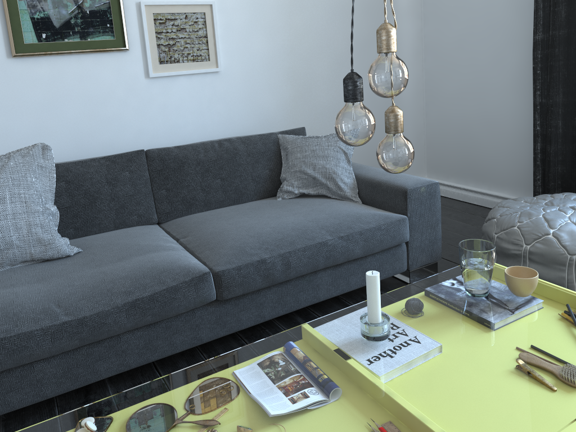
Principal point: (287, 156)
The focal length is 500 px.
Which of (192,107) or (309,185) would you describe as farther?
(192,107)

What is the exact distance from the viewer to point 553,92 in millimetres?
2732

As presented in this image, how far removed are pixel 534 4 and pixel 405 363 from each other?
9458 mm

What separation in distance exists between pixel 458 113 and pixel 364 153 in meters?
0.73

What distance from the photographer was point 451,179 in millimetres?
3721

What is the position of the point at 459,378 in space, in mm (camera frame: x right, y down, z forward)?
(3472, 4486, 10039)

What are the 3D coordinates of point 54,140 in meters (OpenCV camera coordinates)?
(-1.21, -0.09, 2.56)

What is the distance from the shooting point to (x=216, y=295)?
1.85m

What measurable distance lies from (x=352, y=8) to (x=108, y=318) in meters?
1.31

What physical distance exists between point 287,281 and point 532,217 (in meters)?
1.11

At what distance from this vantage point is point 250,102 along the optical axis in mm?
3093

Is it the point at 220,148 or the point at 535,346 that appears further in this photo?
the point at 535,346

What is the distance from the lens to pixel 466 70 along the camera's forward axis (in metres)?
3.44

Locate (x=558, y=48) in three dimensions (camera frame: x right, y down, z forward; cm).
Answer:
(146, -59, 268)

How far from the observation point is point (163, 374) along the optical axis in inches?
71.7

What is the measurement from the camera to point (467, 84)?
3.46 meters

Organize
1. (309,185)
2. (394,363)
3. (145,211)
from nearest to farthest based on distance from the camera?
(145,211), (309,185), (394,363)

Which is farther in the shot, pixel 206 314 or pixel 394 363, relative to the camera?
pixel 394 363

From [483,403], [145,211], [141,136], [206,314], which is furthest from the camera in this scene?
[483,403]

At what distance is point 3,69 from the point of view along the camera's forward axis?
2.41 metres

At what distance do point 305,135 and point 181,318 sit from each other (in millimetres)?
1394

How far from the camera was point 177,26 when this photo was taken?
2.81m

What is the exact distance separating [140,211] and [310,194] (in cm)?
87
